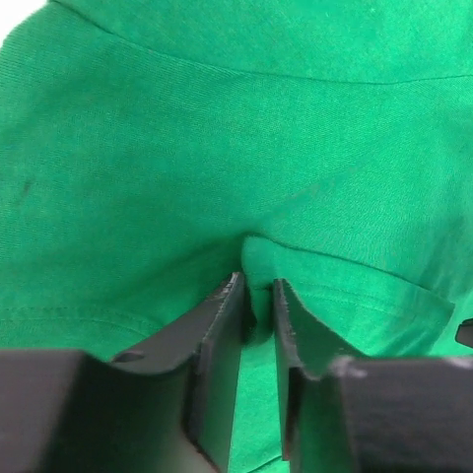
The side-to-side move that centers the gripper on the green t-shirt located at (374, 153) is 50 millimetres to the right.
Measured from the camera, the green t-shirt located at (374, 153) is 170 millimetres away.
